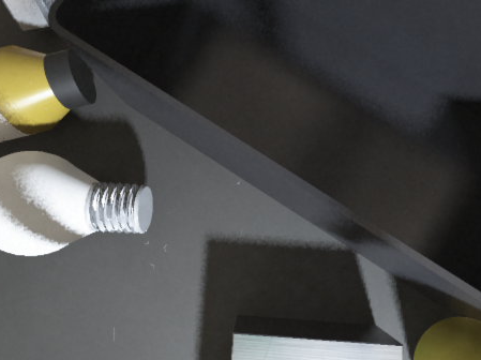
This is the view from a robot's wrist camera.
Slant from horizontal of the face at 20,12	60°
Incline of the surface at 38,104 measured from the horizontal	60°
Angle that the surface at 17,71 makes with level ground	29°
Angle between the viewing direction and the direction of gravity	10°
